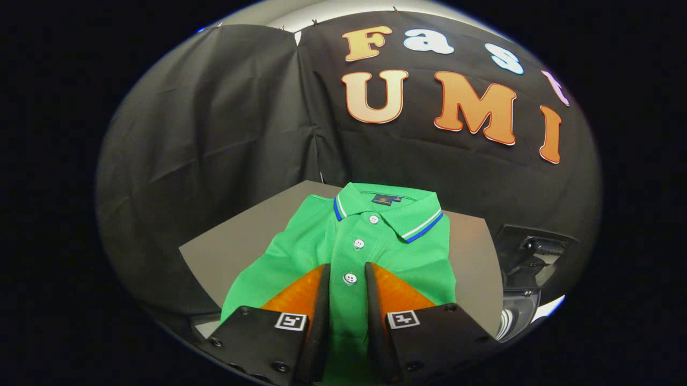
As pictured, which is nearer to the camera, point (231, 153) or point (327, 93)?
point (231, 153)

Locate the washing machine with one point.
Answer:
(528,267)

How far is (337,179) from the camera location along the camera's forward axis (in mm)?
1034

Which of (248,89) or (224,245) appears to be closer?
(224,245)

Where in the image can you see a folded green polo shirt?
[375,241]

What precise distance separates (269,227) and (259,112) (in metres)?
0.688

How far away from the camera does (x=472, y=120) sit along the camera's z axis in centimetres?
51.7

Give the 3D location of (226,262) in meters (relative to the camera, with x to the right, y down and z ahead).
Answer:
(-0.185, 0.117, 0.194)

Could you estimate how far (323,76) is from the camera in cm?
75.7

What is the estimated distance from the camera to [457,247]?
8.82 inches

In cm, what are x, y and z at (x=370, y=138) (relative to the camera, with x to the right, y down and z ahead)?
(10.8, -33.4, 81.7)

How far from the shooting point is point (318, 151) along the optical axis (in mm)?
999

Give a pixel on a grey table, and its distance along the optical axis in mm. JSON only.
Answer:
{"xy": [241, 236], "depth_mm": 255}

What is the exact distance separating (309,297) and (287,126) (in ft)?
2.971

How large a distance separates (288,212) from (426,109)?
71.9 centimetres

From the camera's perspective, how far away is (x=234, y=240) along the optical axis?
0.242 m

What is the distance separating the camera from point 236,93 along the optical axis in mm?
500

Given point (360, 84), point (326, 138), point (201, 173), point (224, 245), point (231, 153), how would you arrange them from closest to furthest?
point (224, 245) < point (201, 173) < point (231, 153) < point (360, 84) < point (326, 138)

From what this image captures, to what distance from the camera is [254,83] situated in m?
0.549

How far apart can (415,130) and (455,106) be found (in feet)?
0.790
